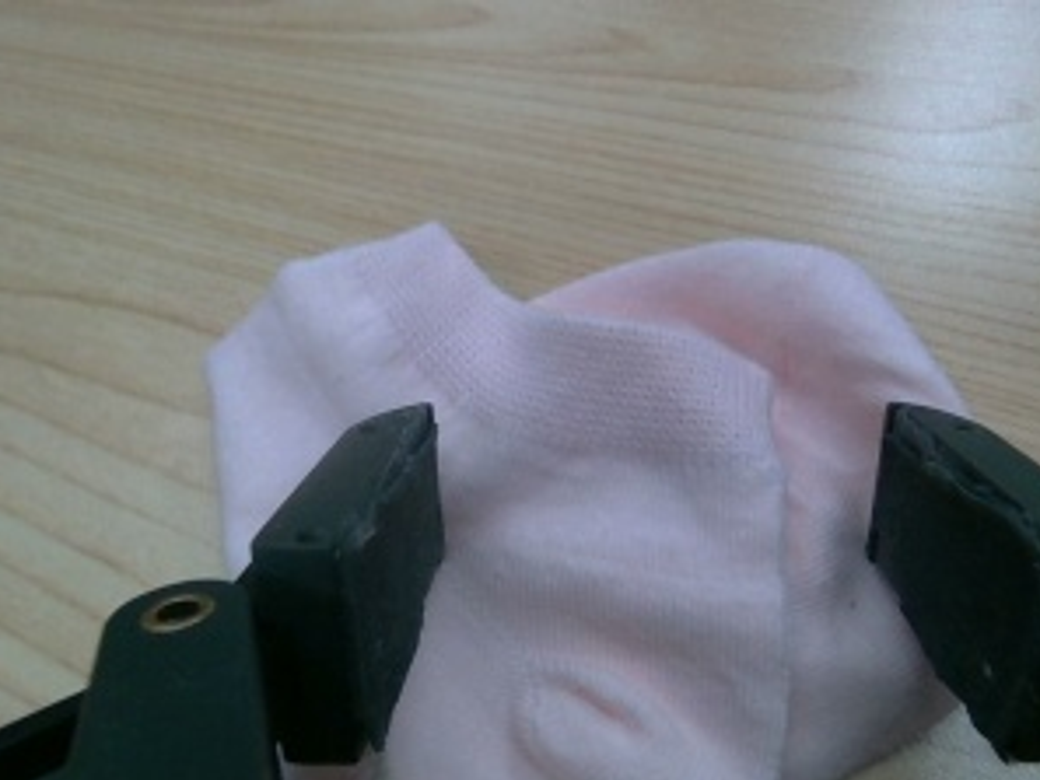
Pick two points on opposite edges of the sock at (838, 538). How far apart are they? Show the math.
Actual size: about 6.7 cm
Endpoints: (699, 249), (927, 722)
Apparent size = sqrt((927 - 699)^2 + (722 - 249)^2) = 525 px
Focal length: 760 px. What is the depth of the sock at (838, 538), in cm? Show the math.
Depth = focal length * actual size / apparent size = 760 * 6.7 / 525 = 9.7 cm
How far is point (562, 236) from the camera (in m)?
0.14
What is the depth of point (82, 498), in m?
0.12
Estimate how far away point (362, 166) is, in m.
0.15
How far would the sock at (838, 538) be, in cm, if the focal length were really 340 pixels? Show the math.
Depth = focal length * actual size / apparent size = 340 * 6.7 / 525 = 4.3 cm
